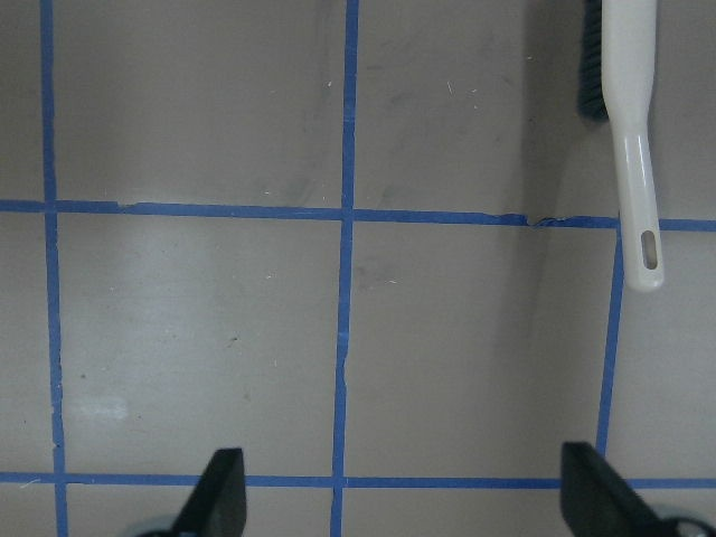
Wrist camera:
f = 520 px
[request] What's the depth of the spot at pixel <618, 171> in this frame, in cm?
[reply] 38.0
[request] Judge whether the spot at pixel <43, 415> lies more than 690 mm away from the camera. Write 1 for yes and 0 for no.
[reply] 0
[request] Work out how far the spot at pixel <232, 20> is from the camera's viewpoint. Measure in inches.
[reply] 16.2
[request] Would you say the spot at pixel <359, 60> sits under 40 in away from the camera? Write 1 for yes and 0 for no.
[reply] 1
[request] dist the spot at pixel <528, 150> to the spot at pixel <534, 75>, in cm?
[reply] 6.1
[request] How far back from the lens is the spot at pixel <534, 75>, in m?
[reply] 0.427
